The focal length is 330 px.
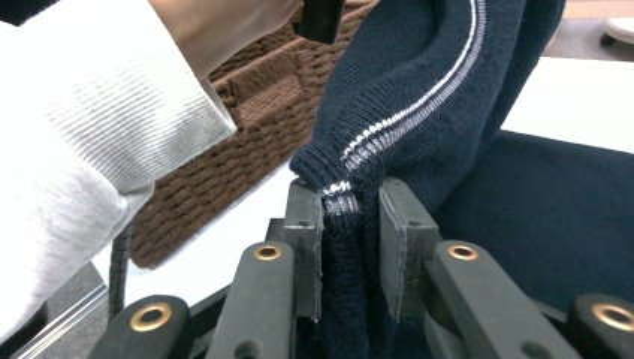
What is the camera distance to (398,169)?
104 mm

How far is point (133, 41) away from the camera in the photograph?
5.17 inches

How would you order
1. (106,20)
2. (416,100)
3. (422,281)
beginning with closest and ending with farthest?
(422,281) → (416,100) → (106,20)

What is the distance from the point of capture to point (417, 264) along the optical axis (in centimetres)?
7.5

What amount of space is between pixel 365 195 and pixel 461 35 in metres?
0.072

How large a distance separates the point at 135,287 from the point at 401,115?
0.293 meters

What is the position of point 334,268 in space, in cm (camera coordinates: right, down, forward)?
(0.5, 2.5, 9.0)

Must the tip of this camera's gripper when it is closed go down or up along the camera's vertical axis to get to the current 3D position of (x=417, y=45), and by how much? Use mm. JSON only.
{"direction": "up", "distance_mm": 58}

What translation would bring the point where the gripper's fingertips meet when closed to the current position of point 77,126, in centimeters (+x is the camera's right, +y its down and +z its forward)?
(-10.5, -2.8, 1.7)

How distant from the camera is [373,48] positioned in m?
0.129

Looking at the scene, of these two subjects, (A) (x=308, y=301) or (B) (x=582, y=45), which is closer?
(A) (x=308, y=301)

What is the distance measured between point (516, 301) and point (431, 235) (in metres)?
0.022

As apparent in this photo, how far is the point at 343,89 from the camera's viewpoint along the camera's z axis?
11.8 centimetres

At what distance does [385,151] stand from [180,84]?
9.6cm

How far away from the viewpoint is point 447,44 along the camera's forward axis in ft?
0.377

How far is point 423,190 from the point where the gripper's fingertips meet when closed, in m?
0.031

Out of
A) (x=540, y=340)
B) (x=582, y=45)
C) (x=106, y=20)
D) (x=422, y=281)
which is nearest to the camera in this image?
(x=540, y=340)

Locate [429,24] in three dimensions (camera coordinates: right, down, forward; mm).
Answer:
(46, -63, 132)

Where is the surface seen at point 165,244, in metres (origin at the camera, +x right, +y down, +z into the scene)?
(-0.141, 0.061, 0.303)

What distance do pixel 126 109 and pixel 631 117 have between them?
42.0 centimetres

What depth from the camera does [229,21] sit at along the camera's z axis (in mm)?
163

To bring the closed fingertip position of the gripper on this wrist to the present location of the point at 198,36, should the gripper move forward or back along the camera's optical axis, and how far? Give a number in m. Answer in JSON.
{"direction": "forward", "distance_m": 0.046}

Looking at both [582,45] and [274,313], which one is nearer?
[274,313]

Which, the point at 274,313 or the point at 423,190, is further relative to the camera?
the point at 423,190

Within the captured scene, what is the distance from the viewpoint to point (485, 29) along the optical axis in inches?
4.64

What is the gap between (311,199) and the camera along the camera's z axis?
0.290ft

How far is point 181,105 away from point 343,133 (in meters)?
0.084
